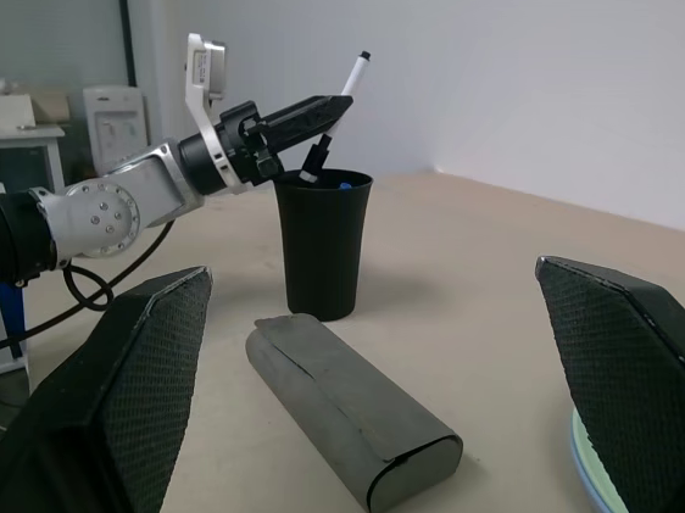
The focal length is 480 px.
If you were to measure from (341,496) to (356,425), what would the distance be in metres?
0.034

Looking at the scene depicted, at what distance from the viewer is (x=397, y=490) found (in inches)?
8.70

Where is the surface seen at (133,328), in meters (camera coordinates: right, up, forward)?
(-0.029, -0.010, 0.068)

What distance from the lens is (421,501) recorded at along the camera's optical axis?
227 millimetres

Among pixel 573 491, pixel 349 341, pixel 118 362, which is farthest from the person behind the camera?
pixel 349 341

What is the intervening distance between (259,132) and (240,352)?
6.32 inches

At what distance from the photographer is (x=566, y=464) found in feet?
0.808

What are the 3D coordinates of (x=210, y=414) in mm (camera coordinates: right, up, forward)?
(-77, -93, 284)

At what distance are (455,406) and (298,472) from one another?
102mm

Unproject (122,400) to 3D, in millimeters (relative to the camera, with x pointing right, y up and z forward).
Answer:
(-28, -18, 61)

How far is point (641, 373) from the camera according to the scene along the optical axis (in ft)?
0.228

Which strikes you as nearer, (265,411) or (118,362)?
(118,362)

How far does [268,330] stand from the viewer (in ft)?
1.034

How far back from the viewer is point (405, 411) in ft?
0.785

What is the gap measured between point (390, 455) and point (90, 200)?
0.259m

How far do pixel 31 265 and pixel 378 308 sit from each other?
0.255 meters

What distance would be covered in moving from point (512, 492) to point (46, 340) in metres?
0.319

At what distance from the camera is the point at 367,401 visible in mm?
247

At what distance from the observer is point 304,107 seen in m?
0.368

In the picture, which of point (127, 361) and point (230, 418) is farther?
point (230, 418)

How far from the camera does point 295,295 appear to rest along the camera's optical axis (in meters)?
0.384

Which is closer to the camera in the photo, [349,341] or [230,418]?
[230,418]

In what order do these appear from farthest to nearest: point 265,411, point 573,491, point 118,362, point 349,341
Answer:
point 349,341, point 265,411, point 573,491, point 118,362
